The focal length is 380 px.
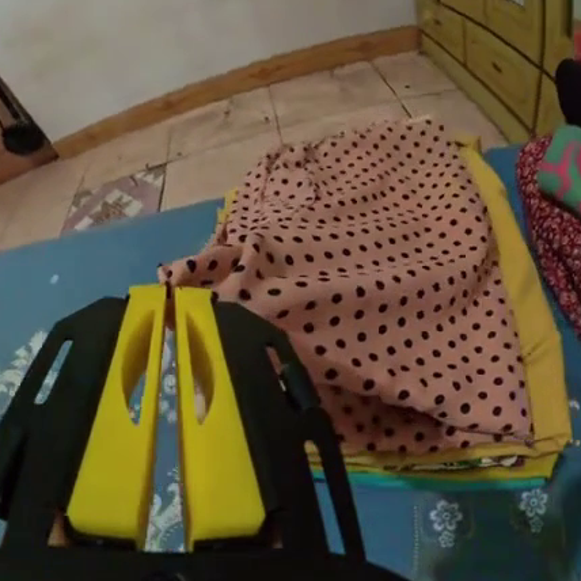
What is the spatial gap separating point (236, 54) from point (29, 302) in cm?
236.0

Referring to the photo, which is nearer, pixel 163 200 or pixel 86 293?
pixel 86 293

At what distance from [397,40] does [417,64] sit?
244 millimetres

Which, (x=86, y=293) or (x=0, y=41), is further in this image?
(x=0, y=41)

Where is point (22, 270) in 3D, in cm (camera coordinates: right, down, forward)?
(-79.5, -6.5, 94.8)

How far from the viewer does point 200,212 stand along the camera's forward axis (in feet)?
3.01

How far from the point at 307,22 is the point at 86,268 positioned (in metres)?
2.40

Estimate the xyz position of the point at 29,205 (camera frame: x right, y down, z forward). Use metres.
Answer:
(-2.070, -0.726, 2.542)

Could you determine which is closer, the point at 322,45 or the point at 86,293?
the point at 86,293

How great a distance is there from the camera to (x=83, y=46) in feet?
6.94

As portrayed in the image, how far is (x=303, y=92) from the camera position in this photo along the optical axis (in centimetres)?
252.3

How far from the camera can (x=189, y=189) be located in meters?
2.16

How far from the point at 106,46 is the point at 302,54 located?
55.29 inches

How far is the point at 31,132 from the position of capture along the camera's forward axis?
2510mm

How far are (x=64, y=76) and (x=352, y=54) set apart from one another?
2158mm

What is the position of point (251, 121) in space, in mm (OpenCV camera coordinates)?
(-210, -1131, 2448)

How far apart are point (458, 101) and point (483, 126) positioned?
0.29 meters

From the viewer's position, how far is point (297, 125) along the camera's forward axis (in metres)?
2.32

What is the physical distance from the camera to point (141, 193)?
223.9 cm

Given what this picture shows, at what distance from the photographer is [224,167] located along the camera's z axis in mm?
2215

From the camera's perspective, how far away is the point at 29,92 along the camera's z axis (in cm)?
226.6
